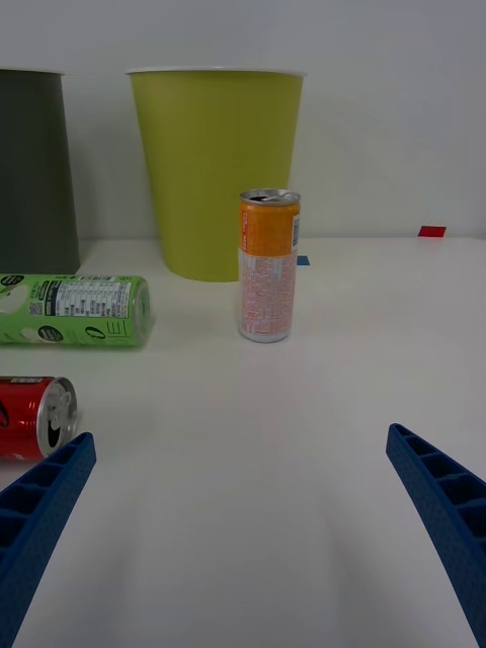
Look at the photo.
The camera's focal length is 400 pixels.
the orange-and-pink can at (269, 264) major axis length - 13.9 cm.
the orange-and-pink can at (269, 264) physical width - 5.0 cm.
